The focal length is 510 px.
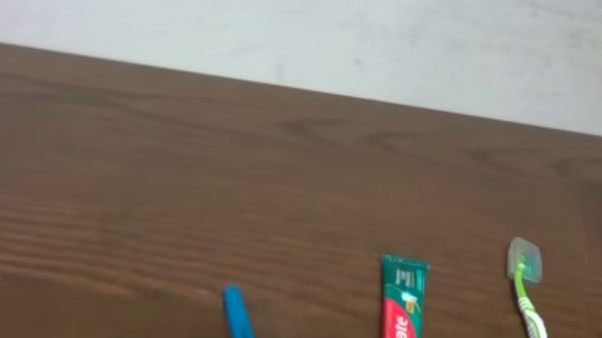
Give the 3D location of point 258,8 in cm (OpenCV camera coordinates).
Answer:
(-4.4, -17.4, 57.1)

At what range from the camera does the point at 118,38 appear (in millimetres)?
608

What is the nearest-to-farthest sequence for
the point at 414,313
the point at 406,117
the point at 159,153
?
the point at 414,313 → the point at 159,153 → the point at 406,117

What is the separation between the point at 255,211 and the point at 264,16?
0.262 metres

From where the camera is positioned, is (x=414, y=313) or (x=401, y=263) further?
(x=401, y=263)

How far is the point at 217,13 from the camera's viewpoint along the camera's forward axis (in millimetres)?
580

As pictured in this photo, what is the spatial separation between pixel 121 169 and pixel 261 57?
0.754 feet

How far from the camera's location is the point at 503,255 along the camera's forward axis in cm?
38.6

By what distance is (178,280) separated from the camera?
1.104 ft

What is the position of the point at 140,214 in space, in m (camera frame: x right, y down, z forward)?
(-0.115, 0.034, 0.391)

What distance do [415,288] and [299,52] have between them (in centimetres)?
34.8

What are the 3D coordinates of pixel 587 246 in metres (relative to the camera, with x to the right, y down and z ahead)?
(0.245, 0.066, 0.407)

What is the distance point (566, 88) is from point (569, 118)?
42 millimetres

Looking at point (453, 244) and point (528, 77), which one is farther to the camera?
point (528, 77)

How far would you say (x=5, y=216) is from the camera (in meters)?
0.376

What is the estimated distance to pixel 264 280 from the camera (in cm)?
34.2

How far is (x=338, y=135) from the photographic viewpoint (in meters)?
0.527

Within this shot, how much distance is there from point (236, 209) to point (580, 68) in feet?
1.425

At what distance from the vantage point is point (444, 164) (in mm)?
500

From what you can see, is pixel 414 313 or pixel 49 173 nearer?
pixel 414 313

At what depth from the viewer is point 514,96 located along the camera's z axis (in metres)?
0.590

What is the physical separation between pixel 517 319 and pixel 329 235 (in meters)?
0.149

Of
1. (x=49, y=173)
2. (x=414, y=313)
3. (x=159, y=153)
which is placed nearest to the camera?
(x=414, y=313)
